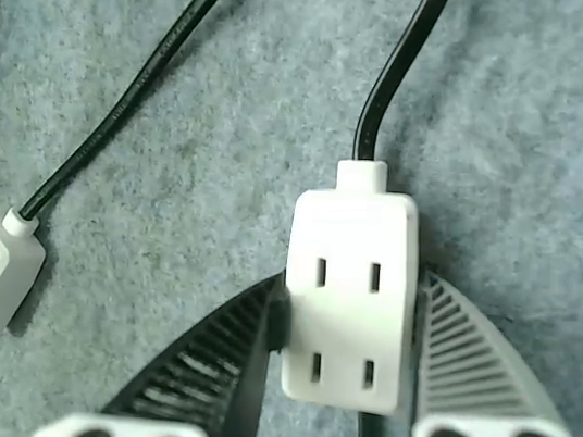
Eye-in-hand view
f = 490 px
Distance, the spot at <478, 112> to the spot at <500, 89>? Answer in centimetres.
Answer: About 0.7 cm apart.
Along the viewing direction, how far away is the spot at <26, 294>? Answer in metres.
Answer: About 0.201 m from the camera.
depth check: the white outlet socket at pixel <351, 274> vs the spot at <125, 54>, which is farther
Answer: The farther one is the spot at <125, 54>.
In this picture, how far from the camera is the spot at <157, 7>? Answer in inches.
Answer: Around 6.0 in.
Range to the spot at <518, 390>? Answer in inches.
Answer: It's about 3.2 in away.
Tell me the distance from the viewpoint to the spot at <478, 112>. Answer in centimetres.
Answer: 10.9 cm or so.
